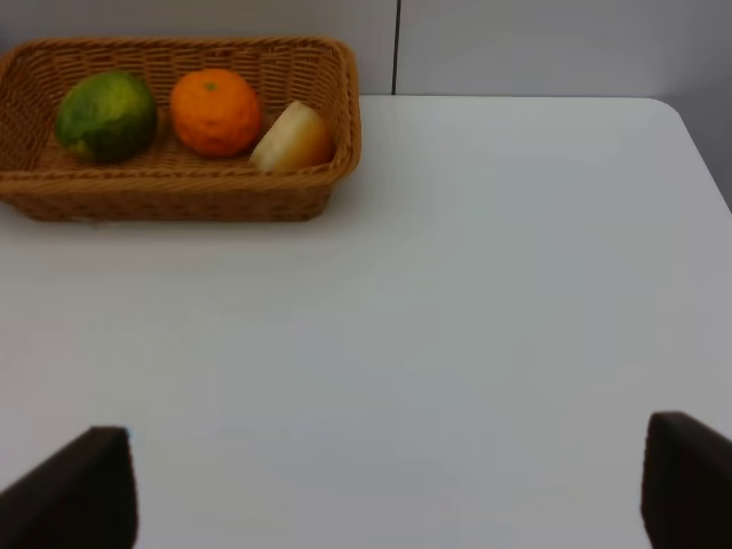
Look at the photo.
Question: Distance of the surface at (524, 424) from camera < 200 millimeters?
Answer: No.

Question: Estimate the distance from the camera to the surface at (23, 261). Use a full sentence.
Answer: The surface at (23, 261) sits 517 millimeters from the camera.

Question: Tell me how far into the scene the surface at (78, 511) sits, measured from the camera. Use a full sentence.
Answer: The surface at (78, 511) is at a depth of 99 millimeters.

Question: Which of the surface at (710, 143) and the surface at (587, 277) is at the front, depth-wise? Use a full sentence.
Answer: In this photo, of the surface at (710, 143) and the surface at (587, 277), the one closer to the camera is the surface at (587, 277).

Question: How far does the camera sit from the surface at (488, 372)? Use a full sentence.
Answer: From the lens, the surface at (488, 372) is about 453 millimeters away.

